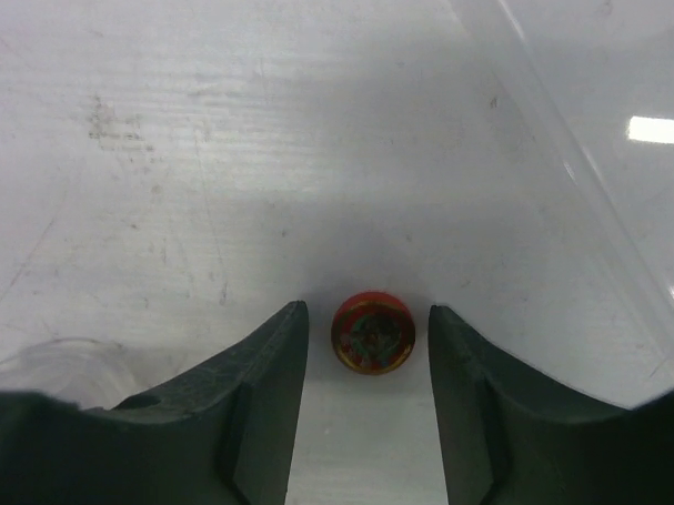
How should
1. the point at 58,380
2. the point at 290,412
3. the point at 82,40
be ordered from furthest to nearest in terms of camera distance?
the point at 58,380 → the point at 82,40 → the point at 290,412

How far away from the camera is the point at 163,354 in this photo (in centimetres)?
15.8

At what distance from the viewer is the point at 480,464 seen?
74 millimetres

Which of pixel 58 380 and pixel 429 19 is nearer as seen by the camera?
pixel 429 19

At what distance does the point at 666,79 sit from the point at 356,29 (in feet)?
0.294

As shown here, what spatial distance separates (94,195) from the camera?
0.146 m

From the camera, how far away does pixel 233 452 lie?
0.071 metres

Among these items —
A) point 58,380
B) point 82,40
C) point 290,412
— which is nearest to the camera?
point 290,412

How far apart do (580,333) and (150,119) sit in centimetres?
14.6

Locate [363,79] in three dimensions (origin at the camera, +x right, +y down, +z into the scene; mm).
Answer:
(8, -48, 135)

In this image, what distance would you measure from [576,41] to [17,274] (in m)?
0.178

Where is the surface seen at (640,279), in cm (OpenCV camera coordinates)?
(9.6, 0.8, 14.5)

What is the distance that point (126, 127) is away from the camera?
0.463 ft

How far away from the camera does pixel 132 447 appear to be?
0.047 metres

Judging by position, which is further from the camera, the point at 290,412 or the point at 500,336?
the point at 500,336

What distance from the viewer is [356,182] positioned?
0.465ft

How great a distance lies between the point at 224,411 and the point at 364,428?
3.94 inches

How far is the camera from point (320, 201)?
0.471ft

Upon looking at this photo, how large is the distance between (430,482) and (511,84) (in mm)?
133

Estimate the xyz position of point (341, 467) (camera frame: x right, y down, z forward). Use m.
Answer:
(0.002, 0.074, 0.166)

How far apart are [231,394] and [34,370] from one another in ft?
0.380

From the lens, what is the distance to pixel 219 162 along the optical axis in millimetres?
142

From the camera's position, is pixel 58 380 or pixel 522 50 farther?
pixel 58 380
